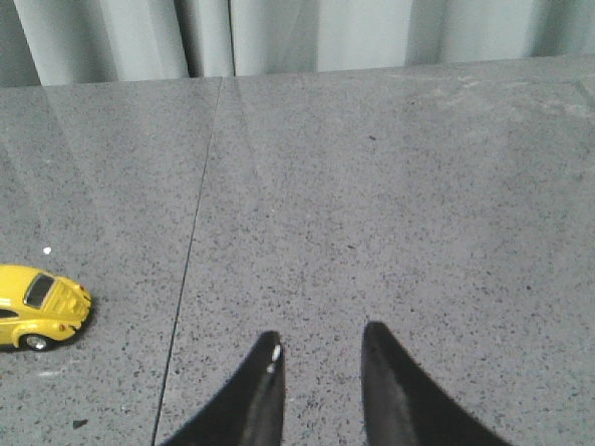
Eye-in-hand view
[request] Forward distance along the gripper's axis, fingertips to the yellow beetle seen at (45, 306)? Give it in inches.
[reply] 6.6 in
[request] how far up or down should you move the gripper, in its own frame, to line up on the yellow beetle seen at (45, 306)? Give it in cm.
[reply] Down: 7.9 cm
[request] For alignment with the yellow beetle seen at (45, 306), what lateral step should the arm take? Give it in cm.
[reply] Left: 16.9 cm
